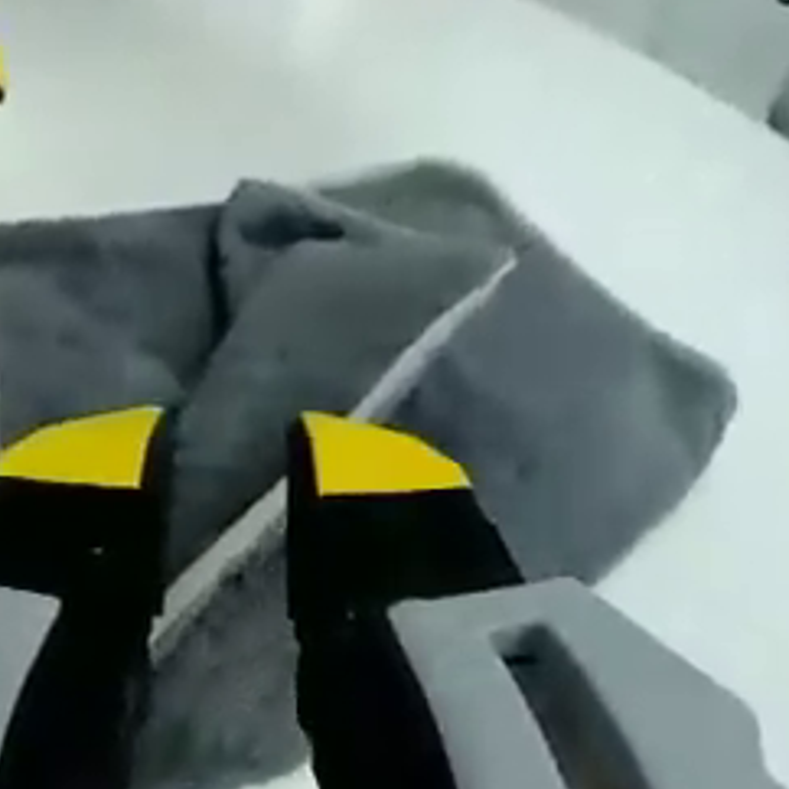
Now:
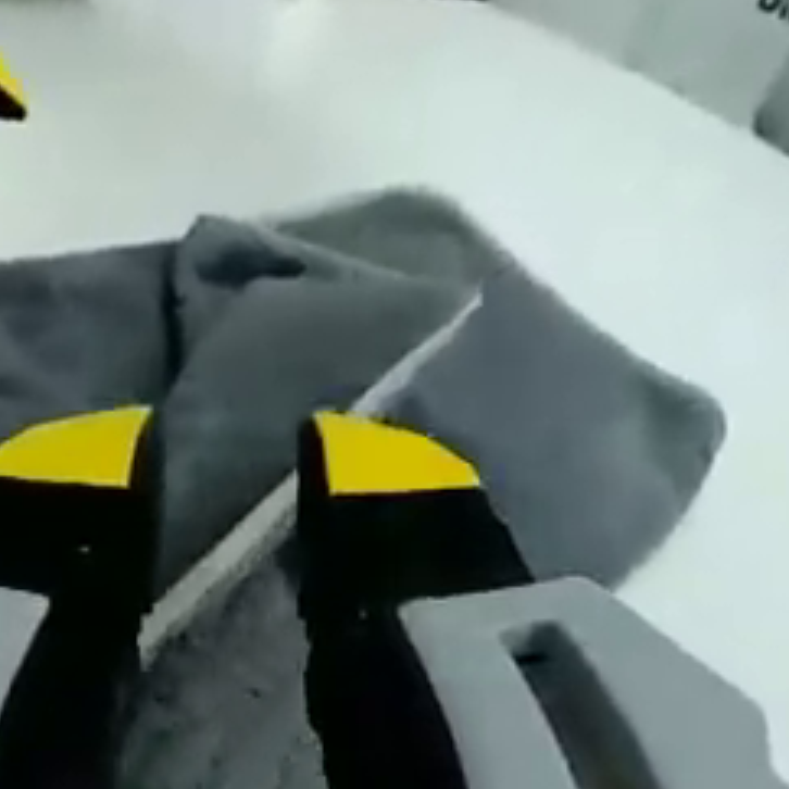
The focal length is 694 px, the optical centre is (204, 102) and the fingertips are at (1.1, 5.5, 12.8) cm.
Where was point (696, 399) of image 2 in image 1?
[708, 368]
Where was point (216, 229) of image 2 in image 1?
[260, 193]
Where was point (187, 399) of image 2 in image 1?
[239, 351]
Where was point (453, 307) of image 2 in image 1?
[486, 270]
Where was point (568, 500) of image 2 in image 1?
[585, 461]
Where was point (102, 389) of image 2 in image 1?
[152, 344]
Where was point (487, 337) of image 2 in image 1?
[516, 302]
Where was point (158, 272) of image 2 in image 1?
[203, 233]
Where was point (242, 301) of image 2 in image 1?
[285, 263]
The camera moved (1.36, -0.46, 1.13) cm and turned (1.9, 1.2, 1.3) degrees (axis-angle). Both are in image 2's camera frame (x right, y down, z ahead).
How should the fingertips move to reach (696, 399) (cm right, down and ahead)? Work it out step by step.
Match in image 1: (708, 368)
Lens distortion: too large to triangulate
Depth ≈ 23.6 cm
Right of the camera ≈ 22.4 cm
Down from the camera ≈ 13.5 cm
Offset = (right, down, depth) − fingertips = (22.4, 13.5, 23.6) − (1.1, 5.5, 12.8) = (21.3, 8.0, 10.8) cm
If I closed now, would that point be between the fingertips? no
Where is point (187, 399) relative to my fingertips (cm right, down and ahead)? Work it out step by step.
Match in image 1: (239, 351)
Lens distortion: large, but it has little effect on this depth
Corrected for the turn = (239, 351) rotated by (-1.9, -1.2, -1.3) degrees = (231, 376)
Disparity in x = 231 − 187 = 44 px
Pixels from centre = 231 − 204 = 27 px
Depth = (focal length × move right − pixels from centre × move ahead) ÷ disparity = (694 × 1.36 − 27 × 1.13) ÷ 44 = (943.84 − 30.51) ÷ 44 = 913.33 ÷ 44 = 20.8 cm
Right of the camera ≈ -0.6 cm
Down from the camera ≈ 9.5 cm
Offset = (right, down, depth) − fingertips = (-0.6, 9.5, 20.8) − (1.1, 5.5, 12.8) = (-1.7, 4.0, 8.0) cm
If I closed now, would that point be between the fingertips? no
